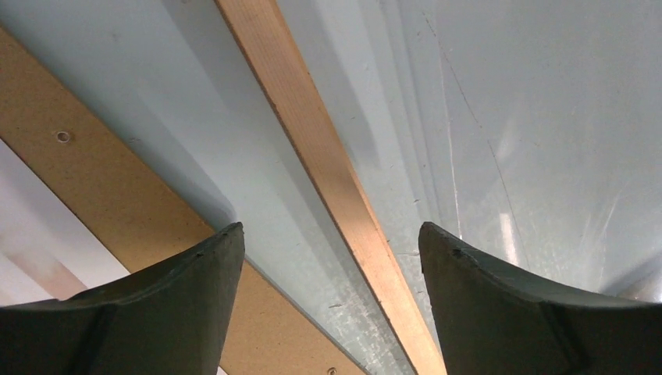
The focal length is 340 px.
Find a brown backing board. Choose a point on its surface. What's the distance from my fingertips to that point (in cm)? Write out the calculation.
Where the fingertips would meet: pixel (329, 231), depth ≈ 14.9 cm
Brown backing board: pixel (254, 17), depth ≈ 12.5 cm
Ahead = object depth - fingertip depth = 12.5 - 14.9 = -2.4 cm
Right of the fingertips ≈ -2.8 cm
Down from the fingertips ≈ -8.3 cm
Total distance = sqrt(ahead^2 + right^2 + down^2) = sqrt((-2.4)^2 + (-2.8)^2 + (-8.3)^2) = 9.1 cm
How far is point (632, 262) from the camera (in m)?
0.263
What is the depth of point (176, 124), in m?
0.132
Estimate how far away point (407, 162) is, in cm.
17.1
